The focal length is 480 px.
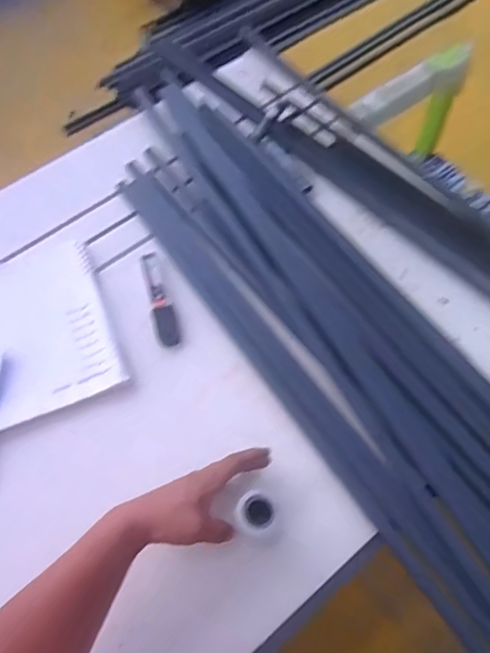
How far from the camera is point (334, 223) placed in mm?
808

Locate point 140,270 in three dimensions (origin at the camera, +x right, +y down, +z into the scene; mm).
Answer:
(-152, -75, 749)

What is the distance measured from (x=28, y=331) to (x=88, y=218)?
8.93 inches

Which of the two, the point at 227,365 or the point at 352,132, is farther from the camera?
the point at 352,132

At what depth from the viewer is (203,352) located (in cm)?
68.3

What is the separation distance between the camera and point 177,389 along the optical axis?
64.8 centimetres

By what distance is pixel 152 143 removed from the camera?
89.5cm

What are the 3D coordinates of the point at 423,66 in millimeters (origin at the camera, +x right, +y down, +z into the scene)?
(350, -491, 1033)

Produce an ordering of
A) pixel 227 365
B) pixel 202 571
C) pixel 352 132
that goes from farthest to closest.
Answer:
pixel 352 132 > pixel 227 365 > pixel 202 571

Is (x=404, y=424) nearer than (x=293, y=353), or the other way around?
(x=404, y=424)

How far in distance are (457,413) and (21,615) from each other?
53.2 cm

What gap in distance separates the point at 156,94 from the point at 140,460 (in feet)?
2.17

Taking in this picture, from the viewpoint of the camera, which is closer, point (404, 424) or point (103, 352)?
point (404, 424)

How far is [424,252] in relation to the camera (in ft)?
2.51

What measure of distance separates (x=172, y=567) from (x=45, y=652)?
0.16m

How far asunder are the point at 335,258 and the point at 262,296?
0.13 metres

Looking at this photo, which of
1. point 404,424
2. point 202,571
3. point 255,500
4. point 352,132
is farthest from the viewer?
point 352,132

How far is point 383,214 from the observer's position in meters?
0.82

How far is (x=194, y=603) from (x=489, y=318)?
21.96 inches

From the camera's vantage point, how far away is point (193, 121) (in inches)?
36.01

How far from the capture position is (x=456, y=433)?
0.58 meters

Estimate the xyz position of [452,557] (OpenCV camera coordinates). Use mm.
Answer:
(243, 268, 514)

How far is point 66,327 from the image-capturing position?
2.262 feet
